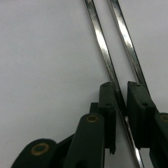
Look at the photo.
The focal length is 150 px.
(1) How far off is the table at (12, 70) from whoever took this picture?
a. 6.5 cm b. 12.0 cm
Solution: b. 12.0 cm
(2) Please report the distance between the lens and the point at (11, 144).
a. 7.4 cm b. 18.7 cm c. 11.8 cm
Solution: c. 11.8 cm
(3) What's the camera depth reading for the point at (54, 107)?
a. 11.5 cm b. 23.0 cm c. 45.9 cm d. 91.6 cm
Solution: a. 11.5 cm
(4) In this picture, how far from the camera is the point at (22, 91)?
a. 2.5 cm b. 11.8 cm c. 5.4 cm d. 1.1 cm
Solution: b. 11.8 cm
